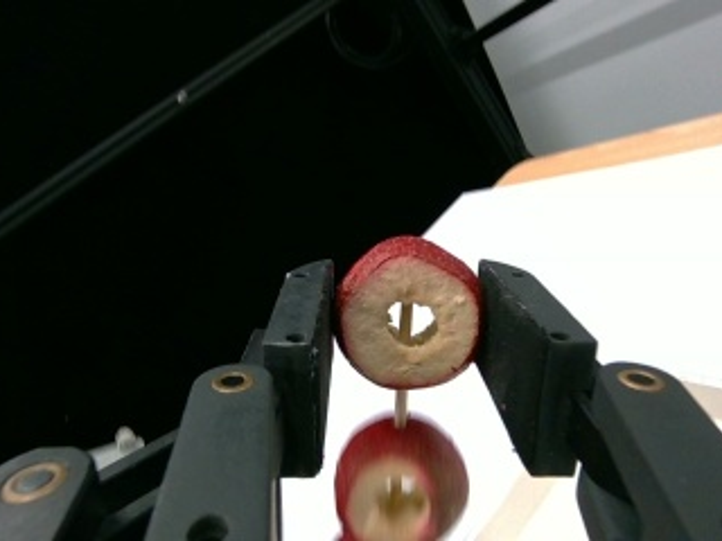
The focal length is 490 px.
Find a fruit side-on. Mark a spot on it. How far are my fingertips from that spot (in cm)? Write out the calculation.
Where the fingertips would meet: at (401, 298), depth: about 11.2 cm
Fruit side-on: at (425, 366), depth: about 9.4 cm
Ahead = object depth - fingertip depth = 9.4 - 11.2 = -1.8 cm
Right of the fingertips: about 0.3 cm
Down from the fingertips: about 1.2 cm
Straight-line distance = sqrt(ahead^2 + right^2 + down^2) = sqrt((-1.8)^2 + 0.3^2 + 1.2^2) = 2.2 cm
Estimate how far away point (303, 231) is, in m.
1.336
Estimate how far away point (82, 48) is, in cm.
106.8
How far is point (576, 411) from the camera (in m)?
0.071
